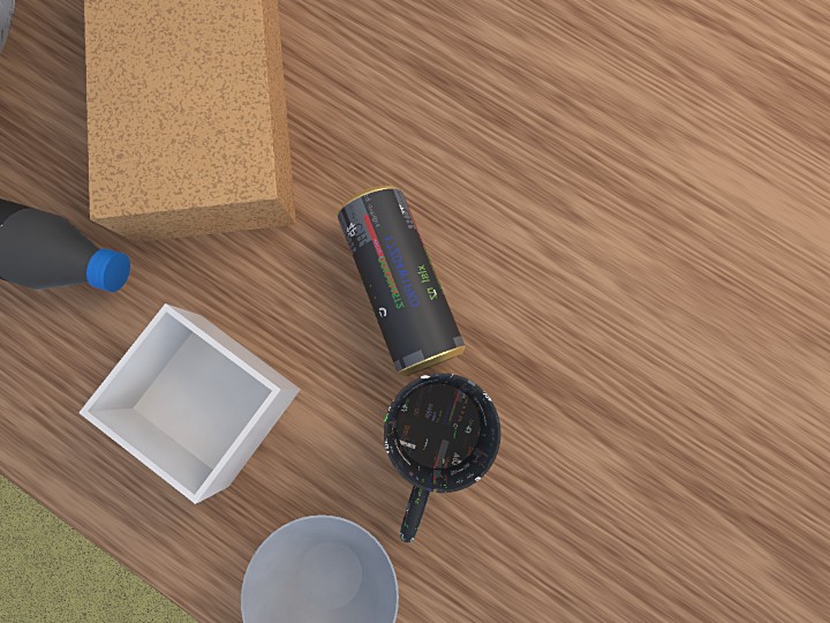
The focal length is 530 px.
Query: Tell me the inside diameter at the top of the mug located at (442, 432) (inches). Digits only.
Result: 2.8
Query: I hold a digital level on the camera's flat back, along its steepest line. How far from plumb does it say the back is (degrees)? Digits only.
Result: 82
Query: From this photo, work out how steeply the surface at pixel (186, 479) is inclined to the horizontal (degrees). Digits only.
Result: 90
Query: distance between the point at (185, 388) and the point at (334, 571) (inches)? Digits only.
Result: 7.0
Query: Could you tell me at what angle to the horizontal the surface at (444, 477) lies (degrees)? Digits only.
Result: 84
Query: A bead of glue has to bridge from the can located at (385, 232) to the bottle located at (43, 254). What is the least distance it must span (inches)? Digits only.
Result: 6.3
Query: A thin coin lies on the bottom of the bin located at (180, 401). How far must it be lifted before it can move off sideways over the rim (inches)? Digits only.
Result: 2.2
